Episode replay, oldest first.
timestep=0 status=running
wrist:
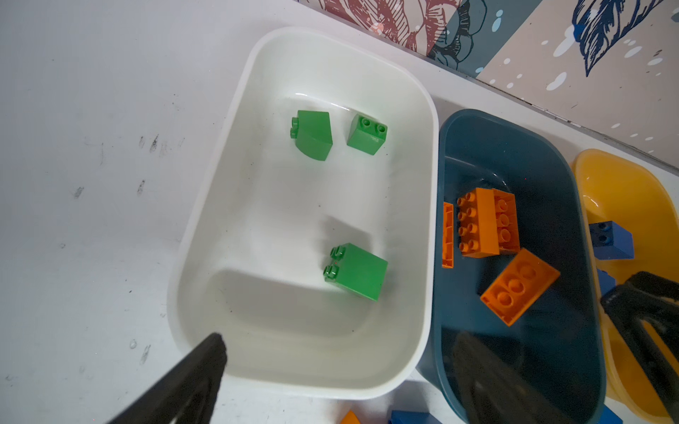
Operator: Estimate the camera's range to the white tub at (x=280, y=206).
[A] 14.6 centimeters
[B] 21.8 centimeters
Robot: [B] 21.8 centimeters
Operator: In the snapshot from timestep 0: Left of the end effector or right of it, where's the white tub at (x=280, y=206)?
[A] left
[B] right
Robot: [A] left
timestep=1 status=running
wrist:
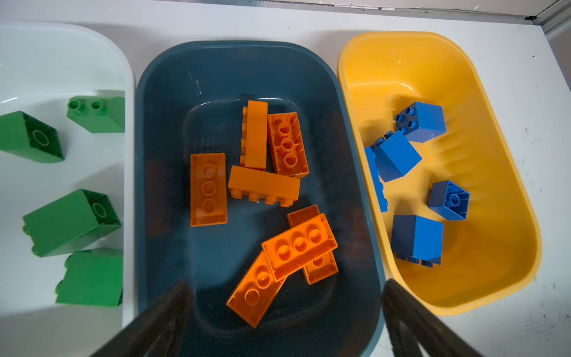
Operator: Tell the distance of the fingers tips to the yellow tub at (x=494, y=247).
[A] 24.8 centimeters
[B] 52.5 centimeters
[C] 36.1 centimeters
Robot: [A] 24.8 centimeters
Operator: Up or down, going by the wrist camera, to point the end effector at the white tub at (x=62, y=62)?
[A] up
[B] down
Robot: [A] up
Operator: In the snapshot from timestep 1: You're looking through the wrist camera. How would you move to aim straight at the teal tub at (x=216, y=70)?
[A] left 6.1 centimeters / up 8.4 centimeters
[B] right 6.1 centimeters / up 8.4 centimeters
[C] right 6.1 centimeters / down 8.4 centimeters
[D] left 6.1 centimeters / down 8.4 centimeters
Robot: [A] left 6.1 centimeters / up 8.4 centimeters
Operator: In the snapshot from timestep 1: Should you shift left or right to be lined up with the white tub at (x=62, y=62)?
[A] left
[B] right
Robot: [A] left
